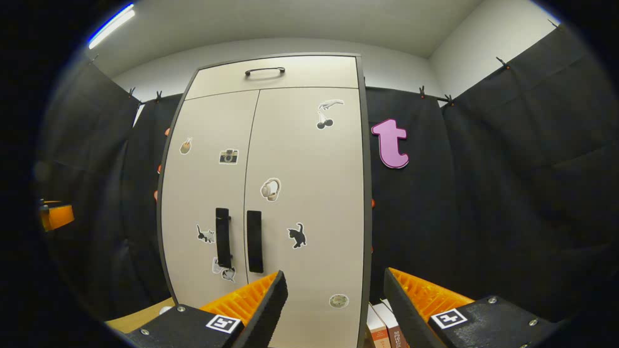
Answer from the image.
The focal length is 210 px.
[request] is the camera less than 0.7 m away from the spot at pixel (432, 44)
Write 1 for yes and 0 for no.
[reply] 0
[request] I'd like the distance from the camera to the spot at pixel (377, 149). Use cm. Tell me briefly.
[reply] The spot at pixel (377, 149) sits 109.3 cm from the camera.
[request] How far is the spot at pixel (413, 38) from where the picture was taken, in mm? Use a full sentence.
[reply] The distance from the camera to the spot at pixel (413, 38) is 1745 mm.
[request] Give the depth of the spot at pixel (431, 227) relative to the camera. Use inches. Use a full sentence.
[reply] The estimated depth of the spot at pixel (431, 227) from the camera is 38.4 in.
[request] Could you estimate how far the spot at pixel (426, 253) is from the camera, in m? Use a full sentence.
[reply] The spot at pixel (426, 253) appears at a camera distance of 0.932 m.
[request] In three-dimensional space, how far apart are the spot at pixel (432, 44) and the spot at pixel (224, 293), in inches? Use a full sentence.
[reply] The vector from the spot at pixel (432, 44) to the spot at pixel (224, 293) has a length of 125.8 in.
